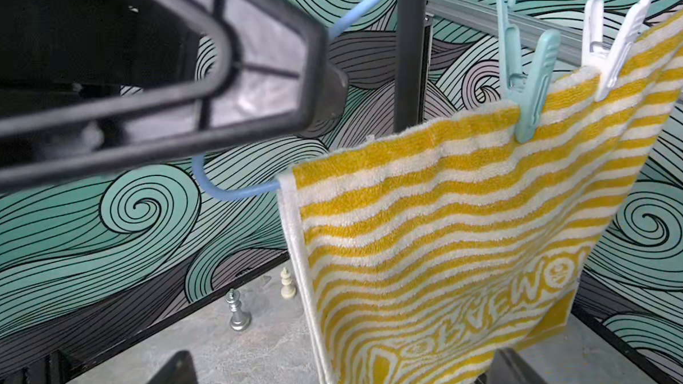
**To close the horizontal gap between the white clothespin located at x=621, y=43 and the gripper by moving only the white clothespin located at x=621, y=43, should it be shifted right or left?**
left

**If the gripper swept sideways toward the mint-teal clothespin located at x=542, y=72, which of its sides, left or right, would the gripper reach last, as seen from the camera?**
right

**Would shoving the white clothespin located at x=621, y=43 rightward bring it closer to the middle of the picture?**
no

**The mint-teal clothespin located at x=542, y=72 would fall on which page of a book spread, right or left, if the image is printed as-is?**
right

